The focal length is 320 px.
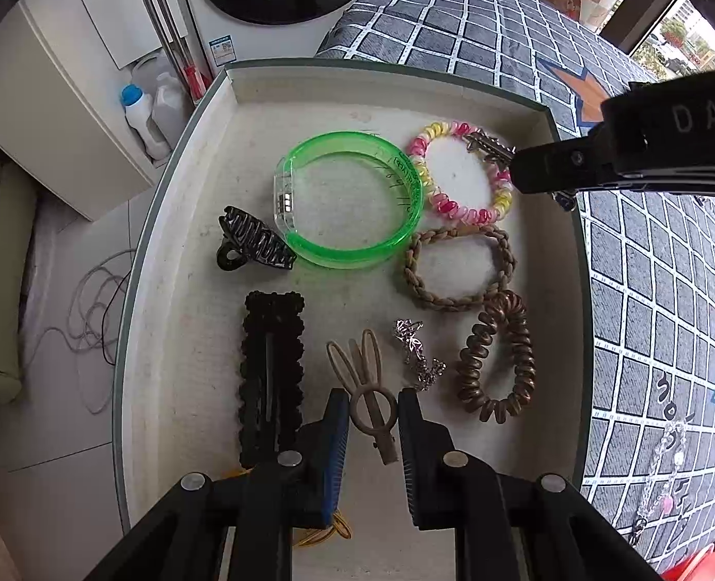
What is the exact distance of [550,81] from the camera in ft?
0.721

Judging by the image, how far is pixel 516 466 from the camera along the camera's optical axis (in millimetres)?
132

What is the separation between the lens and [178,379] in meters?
0.139

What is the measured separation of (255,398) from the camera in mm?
133

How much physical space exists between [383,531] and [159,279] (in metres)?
0.168

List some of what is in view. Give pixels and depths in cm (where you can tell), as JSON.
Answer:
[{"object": "small silver charm", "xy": [414, 351], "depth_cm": 14.3}, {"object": "braided tan tie", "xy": [453, 268]}, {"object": "brown coil tie", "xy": [499, 361]}, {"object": "beige rabbit-ear hair clip", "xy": [363, 371], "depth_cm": 13.2}, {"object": "black beaded clip", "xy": [270, 371], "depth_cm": 13.6}, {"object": "dark metal star hair clip", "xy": [487, 144], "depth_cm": 13.3}]

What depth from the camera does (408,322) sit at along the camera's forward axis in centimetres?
14.5

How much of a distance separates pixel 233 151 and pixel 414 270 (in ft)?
0.433

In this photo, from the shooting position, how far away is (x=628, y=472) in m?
0.132

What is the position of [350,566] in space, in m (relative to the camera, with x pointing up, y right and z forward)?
(-0.139, -0.006, 0.117)

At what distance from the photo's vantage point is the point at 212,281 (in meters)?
0.152

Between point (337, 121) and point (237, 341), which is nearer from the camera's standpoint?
point (237, 341)

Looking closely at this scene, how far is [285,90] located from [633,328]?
0.286 meters

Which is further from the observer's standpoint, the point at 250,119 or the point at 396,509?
the point at 250,119

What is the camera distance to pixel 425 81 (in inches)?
6.49

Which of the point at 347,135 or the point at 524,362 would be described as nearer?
the point at 524,362

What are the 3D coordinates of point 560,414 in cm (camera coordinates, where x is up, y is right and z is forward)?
(-6.0, 10.1, 12.6)

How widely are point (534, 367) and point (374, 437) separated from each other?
0.083m
